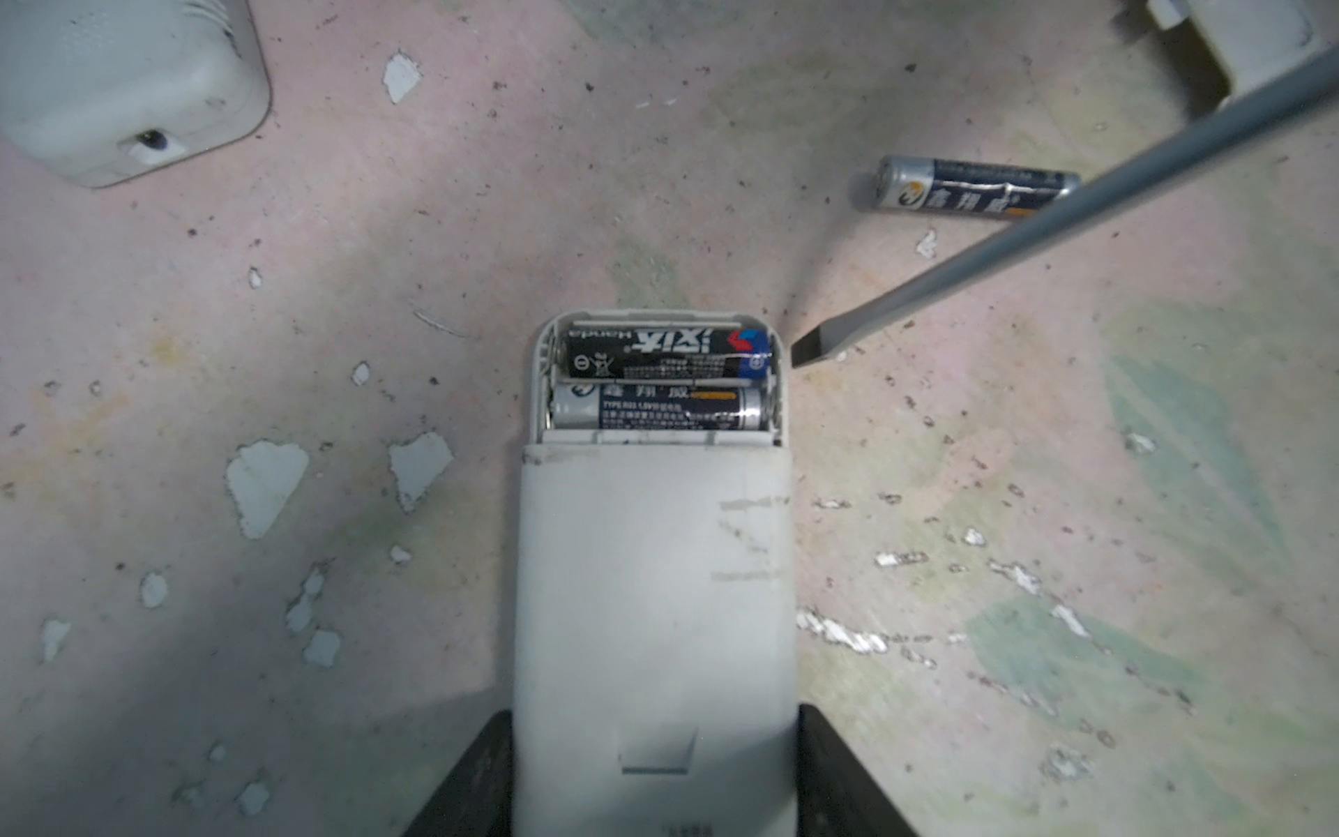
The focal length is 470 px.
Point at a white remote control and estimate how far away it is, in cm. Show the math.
Location: (653, 579)
Endpoints: (516, 573), (793, 573)
Size in the image = 793 - 516 = 277 px
Actual size ≈ 5.2 cm
Distance from the camera = focal length * actual size / size in the image = 470 * 5.2 / 277 = 8.8 cm
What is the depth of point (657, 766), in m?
0.083
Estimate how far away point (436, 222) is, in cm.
11.5
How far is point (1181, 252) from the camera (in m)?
0.111
